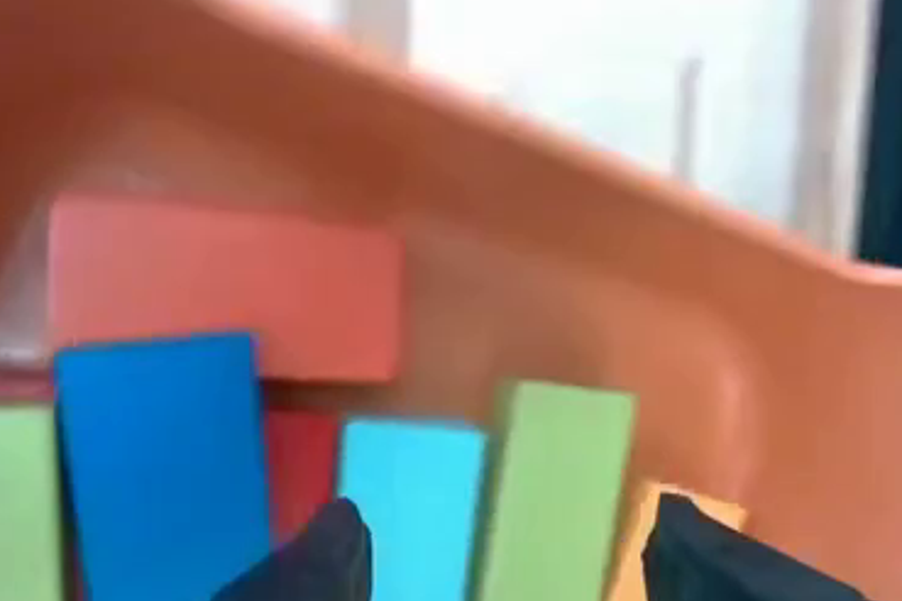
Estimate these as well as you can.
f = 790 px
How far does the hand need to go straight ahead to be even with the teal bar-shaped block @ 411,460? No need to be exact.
4 cm
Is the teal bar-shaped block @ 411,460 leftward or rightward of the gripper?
left
